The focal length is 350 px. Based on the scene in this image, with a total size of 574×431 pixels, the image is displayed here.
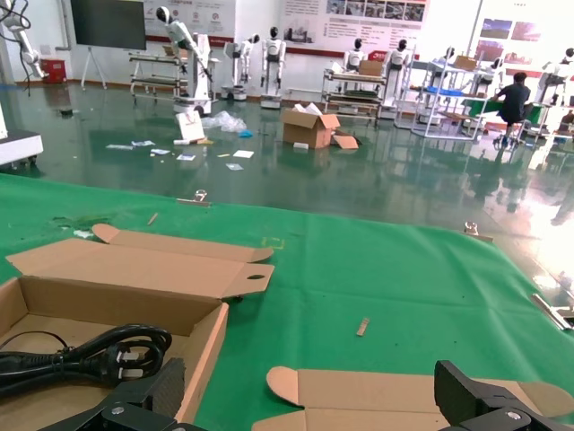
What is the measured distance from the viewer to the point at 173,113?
5223 millimetres

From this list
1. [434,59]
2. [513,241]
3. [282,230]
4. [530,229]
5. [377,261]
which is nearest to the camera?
[377,261]

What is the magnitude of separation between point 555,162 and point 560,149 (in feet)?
1.83

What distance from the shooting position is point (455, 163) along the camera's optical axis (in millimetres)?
4232

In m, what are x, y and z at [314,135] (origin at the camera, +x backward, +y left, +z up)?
(-4.082, -0.295, 0.959)

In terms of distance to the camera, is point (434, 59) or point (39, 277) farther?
point (434, 59)

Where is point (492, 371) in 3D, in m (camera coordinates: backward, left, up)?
(-0.397, -0.233, -0.175)

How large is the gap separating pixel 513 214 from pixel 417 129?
100.69 inches

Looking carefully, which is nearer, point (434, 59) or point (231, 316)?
point (231, 316)

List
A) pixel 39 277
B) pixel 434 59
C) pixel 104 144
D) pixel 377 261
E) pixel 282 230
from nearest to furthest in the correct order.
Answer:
1. pixel 39 277
2. pixel 377 261
3. pixel 282 230
4. pixel 104 144
5. pixel 434 59

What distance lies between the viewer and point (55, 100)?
16.783 ft

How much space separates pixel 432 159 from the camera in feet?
14.09

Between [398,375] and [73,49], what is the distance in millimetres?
7077

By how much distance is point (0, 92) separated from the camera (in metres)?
5.12

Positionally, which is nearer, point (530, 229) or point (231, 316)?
point (231, 316)

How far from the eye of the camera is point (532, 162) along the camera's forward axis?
4.58 m

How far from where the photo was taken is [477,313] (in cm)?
48.9

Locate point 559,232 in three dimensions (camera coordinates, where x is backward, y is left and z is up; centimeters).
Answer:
(-285.8, -222.3, -11.7)

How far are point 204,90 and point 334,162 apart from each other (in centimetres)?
244.5

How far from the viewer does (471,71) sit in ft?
15.85

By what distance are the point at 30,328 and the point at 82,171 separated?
3.07m

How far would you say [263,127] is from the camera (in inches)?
191.99

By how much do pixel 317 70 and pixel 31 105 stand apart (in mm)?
4135
